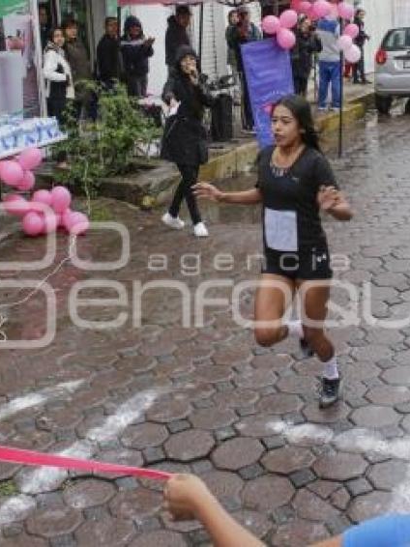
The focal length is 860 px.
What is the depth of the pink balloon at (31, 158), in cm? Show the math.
Opposite edges: (17, 158), (43, 158)
Physical span ~ 27.2 cm
Span in the image = 43 - 17 = 26 px
Depth = focal length * physical span / span in the image = 860 * 27.2 / 26 = 899.7 cm
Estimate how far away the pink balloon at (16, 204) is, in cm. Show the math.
Opposite edges: (4, 205), (28, 205)
Physical span ~ 26.5 cm
Span in the image = 28 - 4 = 24 px
Depth = focal length * physical span / span in the image = 860 * 26.5 / 24 = 949.6 cm
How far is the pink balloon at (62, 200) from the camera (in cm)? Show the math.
Opposite edges: (61, 186), (61, 214)
Physical span ~ 30.0 cm
Span in the image = 214 - 186 = 28 px
Depth = focal length * physical span / span in the image = 860 * 30.0 / 28 = 921.4 cm
